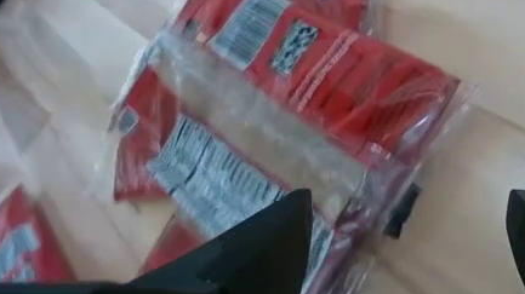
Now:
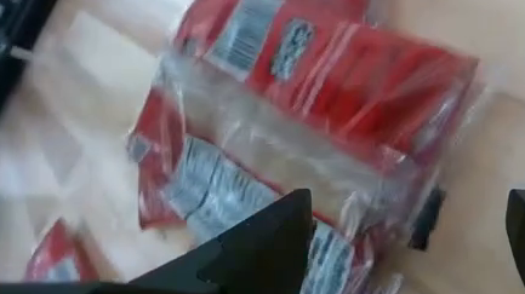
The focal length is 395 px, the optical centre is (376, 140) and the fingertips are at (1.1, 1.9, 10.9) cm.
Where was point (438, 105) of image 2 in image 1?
[423, 114]
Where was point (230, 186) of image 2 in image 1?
[220, 166]
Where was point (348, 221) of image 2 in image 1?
[331, 207]
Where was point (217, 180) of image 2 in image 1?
[207, 159]
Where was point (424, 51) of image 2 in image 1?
[415, 66]
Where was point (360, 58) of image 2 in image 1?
[357, 64]
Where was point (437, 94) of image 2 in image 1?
[423, 105]
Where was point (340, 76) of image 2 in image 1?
[336, 78]
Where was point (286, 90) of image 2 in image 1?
[284, 84]
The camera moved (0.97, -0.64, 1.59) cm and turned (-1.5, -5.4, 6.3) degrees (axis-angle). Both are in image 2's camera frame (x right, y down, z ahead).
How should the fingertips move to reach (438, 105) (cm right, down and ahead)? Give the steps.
Match in image 1: (423, 114)
Lens distortion: small
With the camera's turn undone = (423, 114) rotated by (1.5, 5.4, -6.3) degrees = (458, 96)
Parallax in x = 458 − 438 = 20 px
Pixels from centre = 458 − 376 = 82 px
Depth = (focal length × move right − pixels from centre × move ahead) ÷ parallax = (395 × 0.97 − 82 × 1.59) ÷ 20 = (383.15 − 130.38) ÷ 20 = 252.77 ÷ 20 = 12.6 cm
Right of the camera = (x − centre x) × depth ÷ focal length = (438 − 376) × 12.6 ÷ 395 = 2.0 cm
Down from the camera = (y − centre y) × depth ÷ focal length = (105 − 140) × 12.6 ÷ 395 = -1.1 cm
Offset = (right, down, depth) − fingertips = (2.0, -1.1, 12.6) − (1.1, 1.9, 10.9) = (0.9, -3.0, 1.7) cm
Between the fingers? no
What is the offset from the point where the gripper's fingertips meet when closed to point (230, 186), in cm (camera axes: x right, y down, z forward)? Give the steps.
Match in image 1: (220, 166)
Lens distortion: small
With the camera's turn undone = (220, 166) rotated by (1.5, 5.4, -6.3) degrees = (265, 169)
Parallax in x = 265 − 230 = 35 px
Pixels from centre = 265 − 376 = -111 px
Depth = (focal length × move right − pixels from centre × move ahead) ÷ parallax = (395 × 0.97 − (-111) × 1.59) ÷ 35 = (383.15 − (-176.49)) ÷ 35 = 559.64 ÷ 35 = 16.0 cm
Right of the camera = (x − centre x) × depth ÷ focal length = (230 − 376) × 16.0 ÷ 395 = -5.9 cm
Down from the camera = (y − centre y) × depth ÷ focal length = (186 − 140) × 16.0 ÷ 395 = 1.9 cm
Offset = (right, down, depth) − fingertips = (-5.9, 1.9, 16.0) − (1.1, 1.9, 10.9) = (-7.0, 0.0, 5.1) cm
Between the fingers? no
